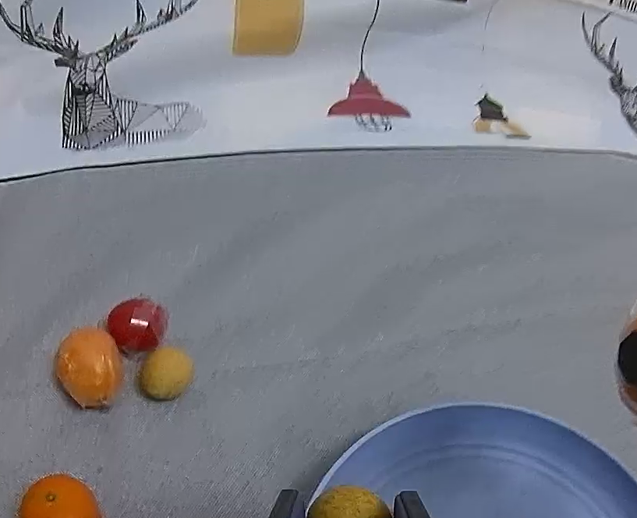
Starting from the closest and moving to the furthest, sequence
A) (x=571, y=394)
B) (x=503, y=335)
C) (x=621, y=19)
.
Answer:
(x=571, y=394) < (x=503, y=335) < (x=621, y=19)

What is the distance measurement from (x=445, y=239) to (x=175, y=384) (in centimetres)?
22.6

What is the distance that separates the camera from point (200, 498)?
0.254 metres

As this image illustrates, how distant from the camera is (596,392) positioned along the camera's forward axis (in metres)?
0.334

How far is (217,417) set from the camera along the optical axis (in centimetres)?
28.9

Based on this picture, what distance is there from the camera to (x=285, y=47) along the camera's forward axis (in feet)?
1.680

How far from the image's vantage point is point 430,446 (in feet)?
0.911

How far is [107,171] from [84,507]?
0.282 metres

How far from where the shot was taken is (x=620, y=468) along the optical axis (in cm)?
26.3

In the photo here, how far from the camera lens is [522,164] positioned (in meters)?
0.519

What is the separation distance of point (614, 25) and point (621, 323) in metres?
0.428

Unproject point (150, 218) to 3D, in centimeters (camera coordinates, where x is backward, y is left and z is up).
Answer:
(-39.5, 11.6, 3.0)

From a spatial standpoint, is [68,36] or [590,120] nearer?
[68,36]

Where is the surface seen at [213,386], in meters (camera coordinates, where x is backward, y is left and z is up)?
(-0.303, 0.057, -0.067)

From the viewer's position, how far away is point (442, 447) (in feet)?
0.918

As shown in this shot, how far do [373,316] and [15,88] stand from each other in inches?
15.09

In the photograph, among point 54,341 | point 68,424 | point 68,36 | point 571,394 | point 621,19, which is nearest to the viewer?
point 68,424

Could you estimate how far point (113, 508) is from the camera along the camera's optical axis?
0.242 meters

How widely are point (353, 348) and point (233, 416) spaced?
8.3 centimetres

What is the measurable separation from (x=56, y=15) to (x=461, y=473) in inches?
19.73

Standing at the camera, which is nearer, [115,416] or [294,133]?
[115,416]

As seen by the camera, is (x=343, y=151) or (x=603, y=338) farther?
(x=343, y=151)

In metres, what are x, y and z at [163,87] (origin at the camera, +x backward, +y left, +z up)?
(-0.492, 0.137, 0.156)
